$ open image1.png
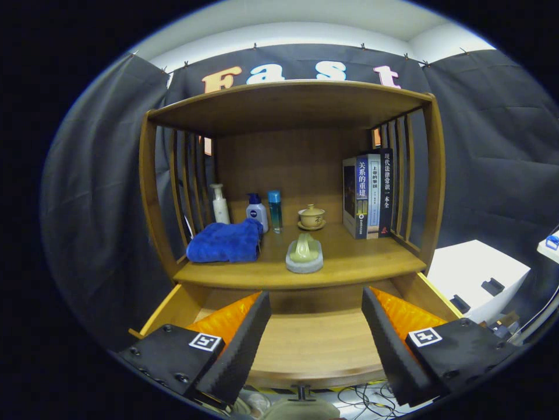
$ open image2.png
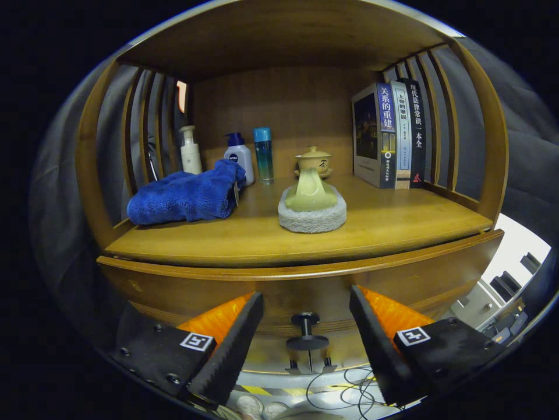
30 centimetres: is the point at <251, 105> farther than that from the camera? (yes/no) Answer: yes
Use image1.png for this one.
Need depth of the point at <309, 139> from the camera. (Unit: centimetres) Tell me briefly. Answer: Roughly 58.4 centimetres from the viewpoint.
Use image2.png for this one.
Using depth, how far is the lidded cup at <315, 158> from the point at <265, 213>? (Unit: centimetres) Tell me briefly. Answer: 20.9 centimetres or so.
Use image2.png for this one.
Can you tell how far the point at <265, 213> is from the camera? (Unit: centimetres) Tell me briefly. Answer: 24.4 centimetres.
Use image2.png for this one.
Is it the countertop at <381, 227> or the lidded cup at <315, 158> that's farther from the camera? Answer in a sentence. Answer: The lidded cup is deeper.
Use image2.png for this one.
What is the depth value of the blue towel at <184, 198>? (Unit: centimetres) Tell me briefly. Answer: About 21.6 centimetres from the camera.
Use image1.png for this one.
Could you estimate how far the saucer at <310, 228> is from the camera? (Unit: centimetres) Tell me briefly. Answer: Roughly 57.1 centimetres from the viewpoint.
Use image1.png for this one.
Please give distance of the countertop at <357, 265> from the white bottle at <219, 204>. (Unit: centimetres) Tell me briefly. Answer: 43.1 centimetres or so.
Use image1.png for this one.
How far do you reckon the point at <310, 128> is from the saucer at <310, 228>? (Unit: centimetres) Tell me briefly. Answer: Around 36.9 centimetres, point to point.
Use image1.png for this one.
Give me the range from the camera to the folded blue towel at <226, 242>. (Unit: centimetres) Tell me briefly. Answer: Somewhere near 39.5 centimetres.
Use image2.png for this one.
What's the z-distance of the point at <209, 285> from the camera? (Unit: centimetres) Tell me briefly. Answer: About 13.7 centimetres from the camera.
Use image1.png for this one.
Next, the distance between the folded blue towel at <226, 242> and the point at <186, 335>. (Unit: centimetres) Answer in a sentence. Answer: That's roughly 33.6 centimetres.
